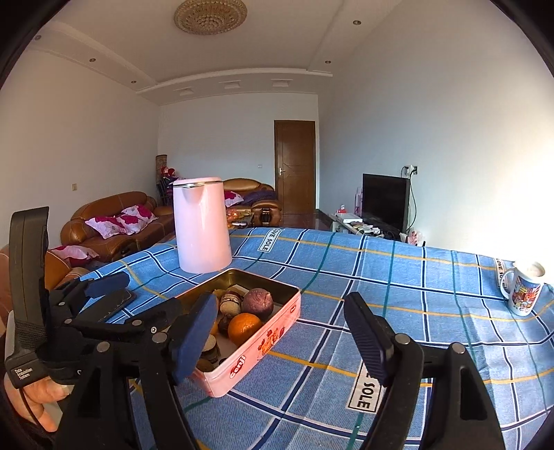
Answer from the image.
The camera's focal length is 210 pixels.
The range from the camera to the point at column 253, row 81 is 324.4 centimeters.
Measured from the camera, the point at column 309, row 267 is 47.1 centimeters away.
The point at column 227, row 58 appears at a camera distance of 238.3 centimeters.
